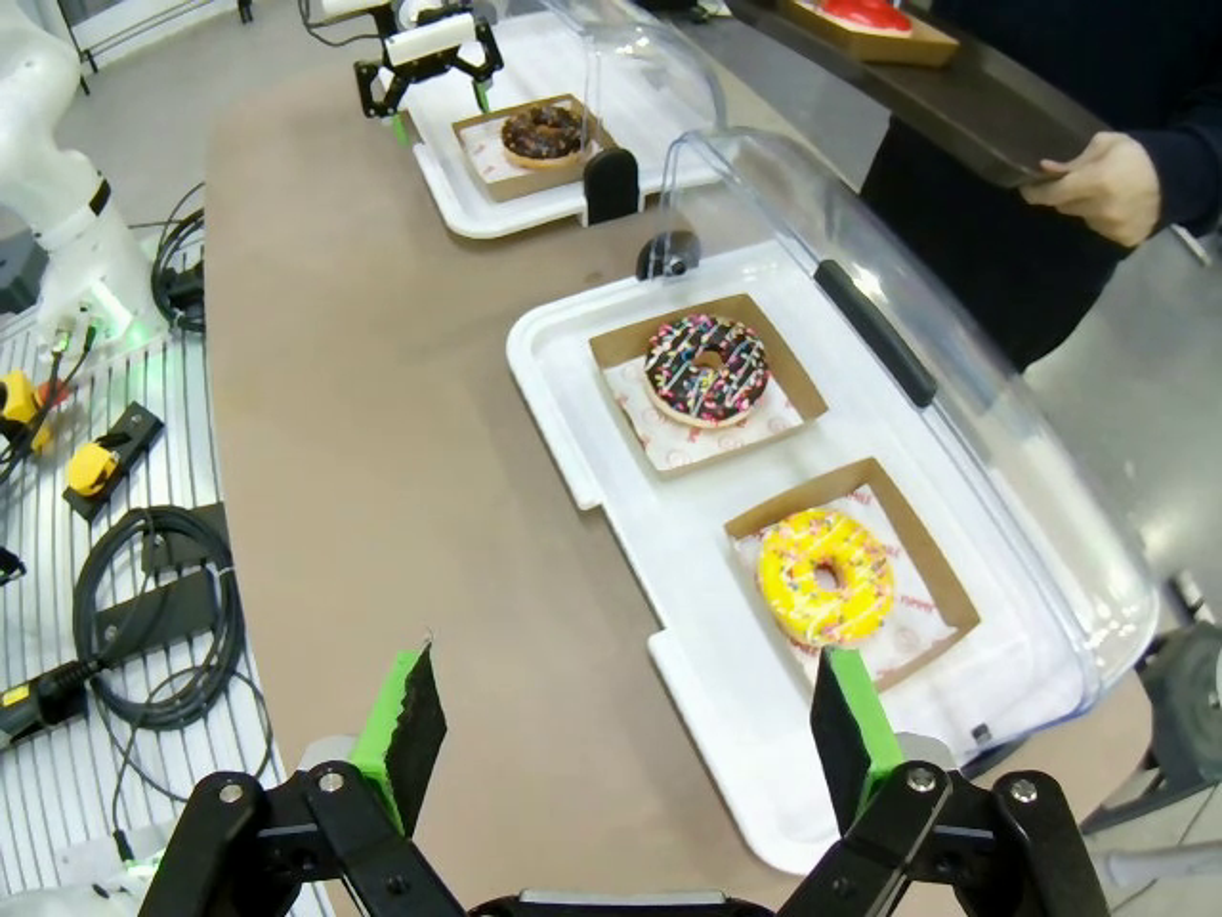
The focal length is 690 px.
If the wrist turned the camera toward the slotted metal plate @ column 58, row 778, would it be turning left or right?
left

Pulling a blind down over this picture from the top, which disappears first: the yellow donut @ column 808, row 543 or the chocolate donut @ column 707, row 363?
the chocolate donut

